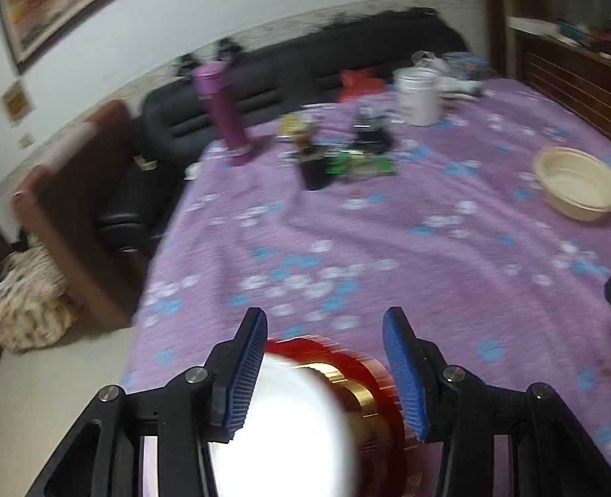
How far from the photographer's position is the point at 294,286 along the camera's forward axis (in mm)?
360

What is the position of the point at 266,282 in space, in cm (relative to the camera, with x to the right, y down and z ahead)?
(-4.7, 4.2, 37.4)

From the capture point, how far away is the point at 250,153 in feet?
2.009

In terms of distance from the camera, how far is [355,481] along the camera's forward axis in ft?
0.418

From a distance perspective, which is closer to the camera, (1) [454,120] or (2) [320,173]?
(2) [320,173]

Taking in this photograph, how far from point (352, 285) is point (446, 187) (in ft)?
0.652

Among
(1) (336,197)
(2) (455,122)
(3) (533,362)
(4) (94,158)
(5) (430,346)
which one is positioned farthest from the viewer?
(4) (94,158)

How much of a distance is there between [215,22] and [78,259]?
4.515 feet

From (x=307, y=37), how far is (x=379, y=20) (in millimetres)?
398

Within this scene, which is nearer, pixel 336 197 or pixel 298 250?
pixel 298 250

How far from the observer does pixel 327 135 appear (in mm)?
604

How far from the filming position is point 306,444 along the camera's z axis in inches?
5.78

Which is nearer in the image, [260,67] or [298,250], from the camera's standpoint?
[298,250]

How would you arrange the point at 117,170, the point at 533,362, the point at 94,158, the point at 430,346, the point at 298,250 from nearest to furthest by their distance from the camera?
the point at 430,346
the point at 533,362
the point at 298,250
the point at 94,158
the point at 117,170

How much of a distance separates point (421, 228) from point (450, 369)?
315 millimetres

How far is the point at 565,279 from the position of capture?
9.87 inches

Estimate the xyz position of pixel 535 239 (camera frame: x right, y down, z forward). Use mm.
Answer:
(274, -7, 293)

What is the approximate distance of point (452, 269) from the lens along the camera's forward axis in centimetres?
31.5

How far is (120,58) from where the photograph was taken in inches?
52.19

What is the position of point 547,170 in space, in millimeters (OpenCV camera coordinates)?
(356, -111, 339)

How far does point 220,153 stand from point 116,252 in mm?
939

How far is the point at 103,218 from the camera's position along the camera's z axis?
1171mm

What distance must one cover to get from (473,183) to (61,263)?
1480 millimetres
